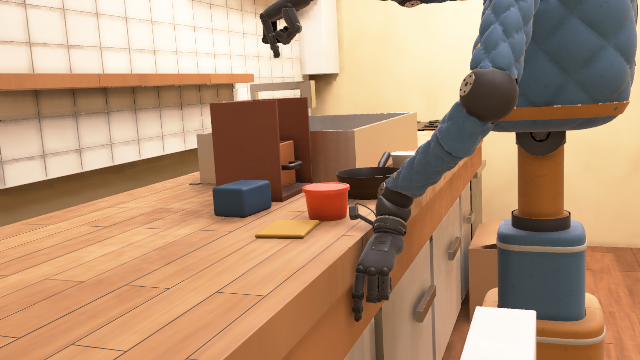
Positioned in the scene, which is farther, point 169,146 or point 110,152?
point 169,146

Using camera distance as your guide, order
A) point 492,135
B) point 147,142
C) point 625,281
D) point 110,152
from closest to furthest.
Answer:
point 110,152, point 147,142, point 625,281, point 492,135

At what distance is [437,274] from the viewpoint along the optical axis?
242.9 cm

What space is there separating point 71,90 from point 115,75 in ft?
0.558

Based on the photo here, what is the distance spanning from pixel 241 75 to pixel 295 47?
1.138m

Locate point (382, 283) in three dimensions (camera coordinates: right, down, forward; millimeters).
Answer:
(113, 188, 1097)

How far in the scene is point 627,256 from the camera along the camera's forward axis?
3.959 m

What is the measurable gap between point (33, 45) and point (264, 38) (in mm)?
1178

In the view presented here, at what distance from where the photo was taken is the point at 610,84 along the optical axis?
1.123m

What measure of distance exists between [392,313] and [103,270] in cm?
92.6

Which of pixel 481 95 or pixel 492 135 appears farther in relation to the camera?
pixel 492 135

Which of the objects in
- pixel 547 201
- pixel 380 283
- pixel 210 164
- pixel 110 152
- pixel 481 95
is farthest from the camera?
pixel 110 152

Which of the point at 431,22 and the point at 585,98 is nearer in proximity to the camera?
the point at 585,98

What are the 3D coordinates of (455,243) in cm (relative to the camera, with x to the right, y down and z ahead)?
(60.7, 28.4, 271.0)

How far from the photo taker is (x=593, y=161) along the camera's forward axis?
414.1cm

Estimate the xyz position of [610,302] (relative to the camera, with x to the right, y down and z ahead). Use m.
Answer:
(1.532, 0.646, 3.190)

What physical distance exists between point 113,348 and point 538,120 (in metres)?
0.891

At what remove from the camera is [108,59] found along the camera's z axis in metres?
2.478

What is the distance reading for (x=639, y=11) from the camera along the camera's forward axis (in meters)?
3.903

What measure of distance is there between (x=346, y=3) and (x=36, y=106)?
290.9 cm

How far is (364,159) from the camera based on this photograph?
181.3 cm

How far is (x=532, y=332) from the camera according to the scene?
1.850 feet

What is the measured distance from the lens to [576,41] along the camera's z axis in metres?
1.117
